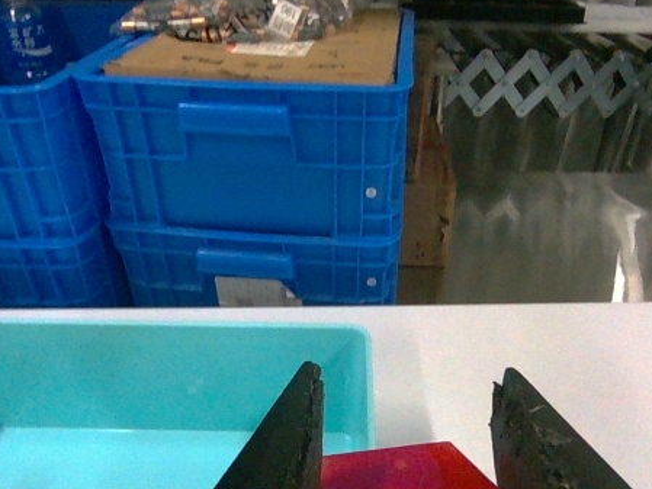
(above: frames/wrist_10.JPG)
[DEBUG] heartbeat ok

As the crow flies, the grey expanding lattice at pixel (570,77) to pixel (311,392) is 154.1cm.
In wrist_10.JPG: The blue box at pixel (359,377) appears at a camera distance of 37.5cm.
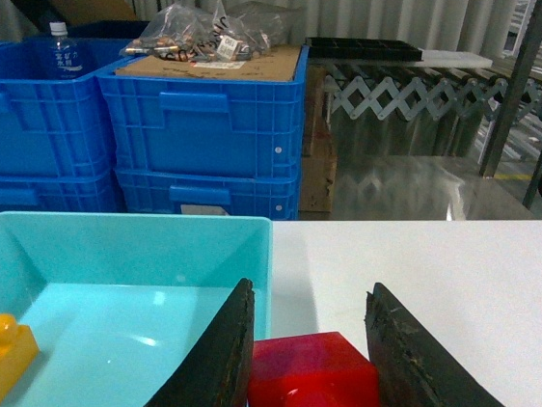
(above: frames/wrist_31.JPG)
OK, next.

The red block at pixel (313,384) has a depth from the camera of 8.3cm.
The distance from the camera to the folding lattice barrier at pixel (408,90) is 146.6cm.
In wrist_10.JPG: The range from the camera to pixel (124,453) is 42.3cm.
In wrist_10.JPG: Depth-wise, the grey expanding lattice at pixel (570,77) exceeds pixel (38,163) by 87.6cm.
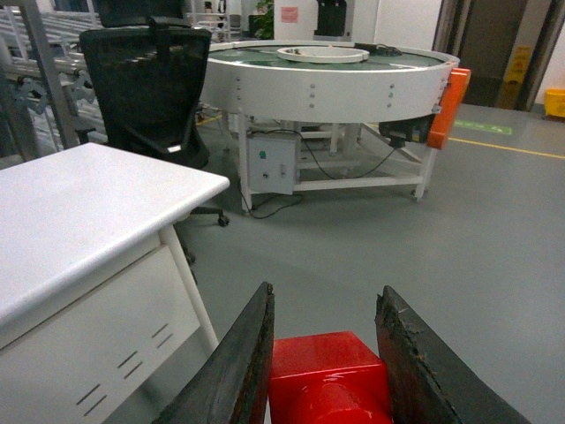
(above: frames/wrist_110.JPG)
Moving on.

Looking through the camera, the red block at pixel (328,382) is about 8.2cm away.
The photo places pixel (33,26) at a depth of 107.0cm.
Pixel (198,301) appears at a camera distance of 92.6cm.
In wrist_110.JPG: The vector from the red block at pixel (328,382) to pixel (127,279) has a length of 75.6cm.
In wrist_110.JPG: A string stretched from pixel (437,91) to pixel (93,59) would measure 157.1cm.
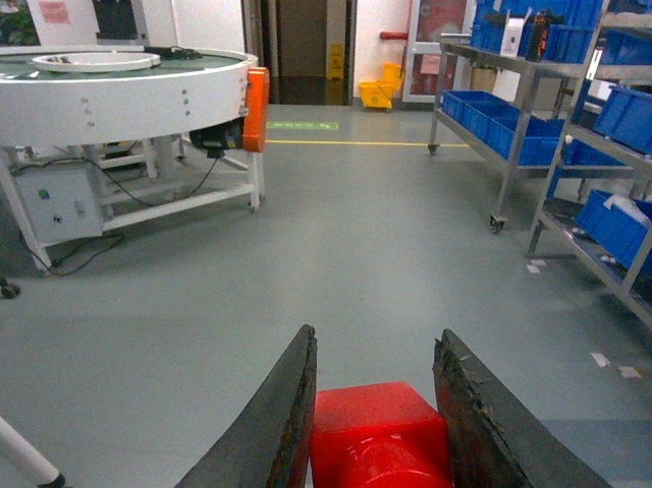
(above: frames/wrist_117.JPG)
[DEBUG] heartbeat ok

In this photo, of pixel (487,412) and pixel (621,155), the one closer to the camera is pixel (487,412).
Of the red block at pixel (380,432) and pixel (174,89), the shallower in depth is the red block at pixel (380,432).
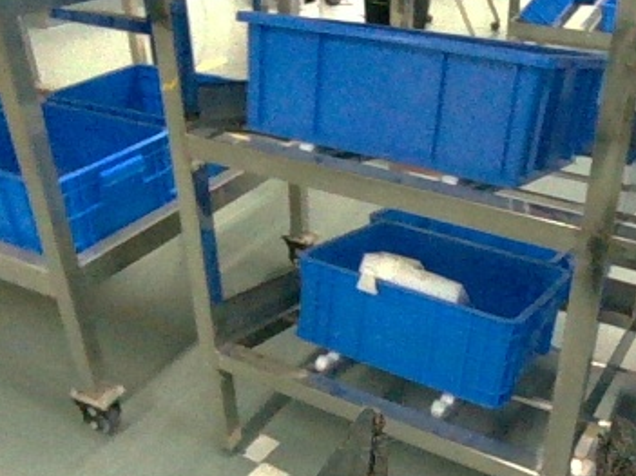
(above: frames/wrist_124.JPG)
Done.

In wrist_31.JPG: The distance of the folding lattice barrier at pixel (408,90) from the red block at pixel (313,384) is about 154.5cm.
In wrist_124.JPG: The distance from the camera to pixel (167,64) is 110.5cm.
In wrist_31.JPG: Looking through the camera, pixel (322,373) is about 8.4cm away.
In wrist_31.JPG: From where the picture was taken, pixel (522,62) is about 117.9cm away.
